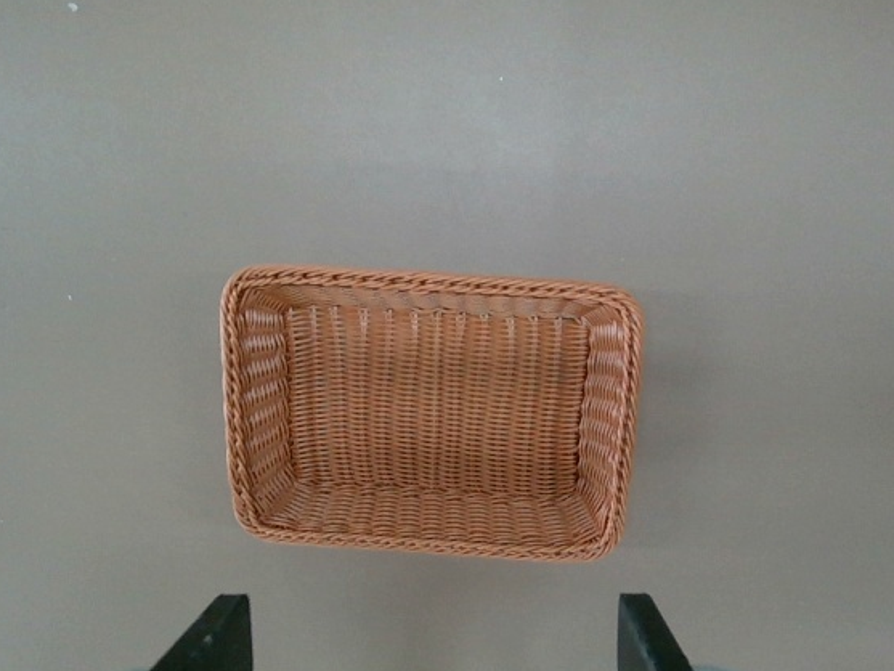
Measured side to side, is the brown basket larger than 5 in? Yes or no?
=> Yes.
So how long's the brown basket?
=> 13.5 in.
